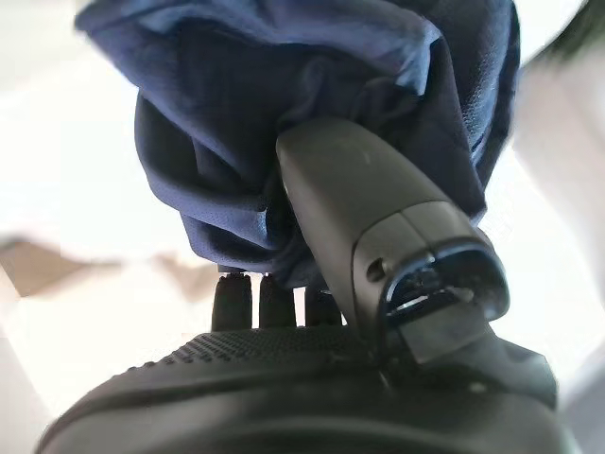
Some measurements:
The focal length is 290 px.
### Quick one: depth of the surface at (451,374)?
4.7 centimetres or so.

